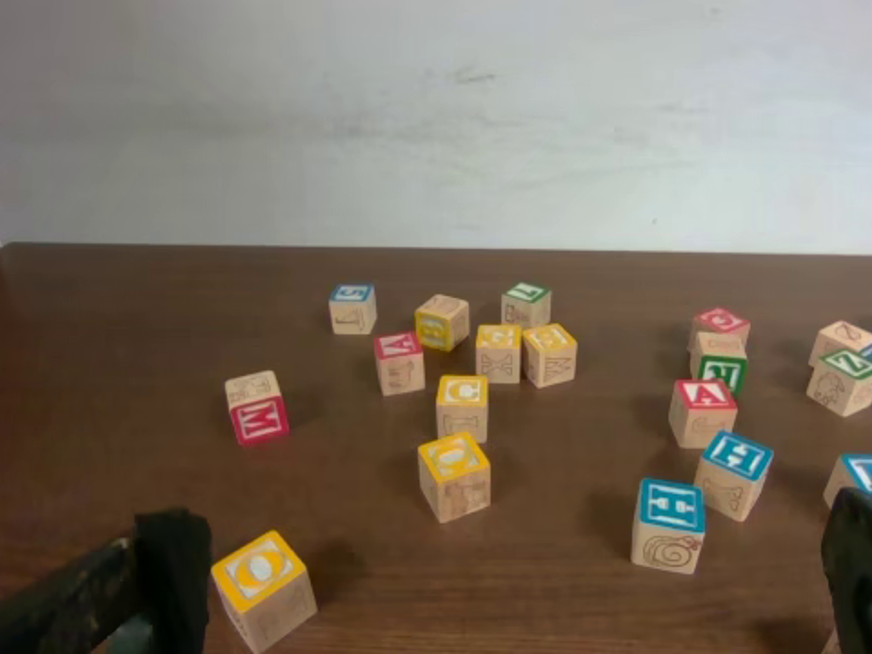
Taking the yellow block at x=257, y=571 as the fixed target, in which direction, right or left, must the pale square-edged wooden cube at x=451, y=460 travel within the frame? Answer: left
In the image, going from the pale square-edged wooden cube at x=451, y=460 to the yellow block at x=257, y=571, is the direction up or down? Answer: down
